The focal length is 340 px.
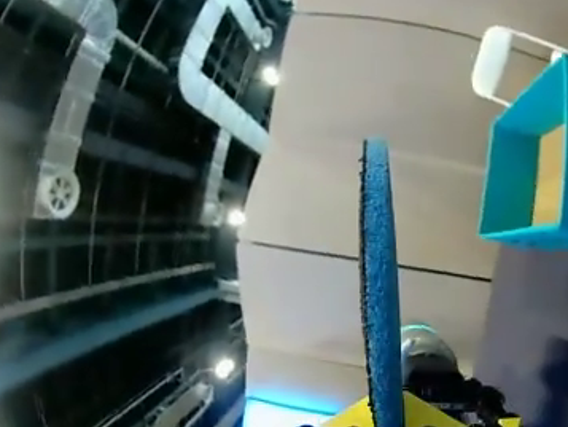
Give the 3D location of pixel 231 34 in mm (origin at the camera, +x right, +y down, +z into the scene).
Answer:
(-1120, -3051, 5190)

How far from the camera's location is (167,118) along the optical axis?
4.911 meters

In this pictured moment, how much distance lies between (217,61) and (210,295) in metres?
4.068

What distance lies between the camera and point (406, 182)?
1785mm

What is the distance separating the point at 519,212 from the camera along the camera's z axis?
65.1 centimetres

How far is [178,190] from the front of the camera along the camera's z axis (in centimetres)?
556.7

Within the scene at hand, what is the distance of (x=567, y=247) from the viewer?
1.490 feet

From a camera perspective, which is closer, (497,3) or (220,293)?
(497,3)

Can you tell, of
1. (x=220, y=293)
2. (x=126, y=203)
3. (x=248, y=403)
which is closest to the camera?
(x=248, y=403)

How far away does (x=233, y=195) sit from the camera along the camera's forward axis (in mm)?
6471

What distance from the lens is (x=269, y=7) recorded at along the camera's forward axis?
17.925 feet

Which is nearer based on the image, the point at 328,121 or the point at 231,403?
the point at 328,121

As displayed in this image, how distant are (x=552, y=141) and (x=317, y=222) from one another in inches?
52.12

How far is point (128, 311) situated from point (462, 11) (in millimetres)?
5084

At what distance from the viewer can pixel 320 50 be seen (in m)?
1.851

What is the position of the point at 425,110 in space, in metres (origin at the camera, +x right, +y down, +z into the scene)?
(0.769, -0.619, 1.754)

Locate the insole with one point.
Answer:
(381, 278)

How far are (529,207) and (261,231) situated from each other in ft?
4.601
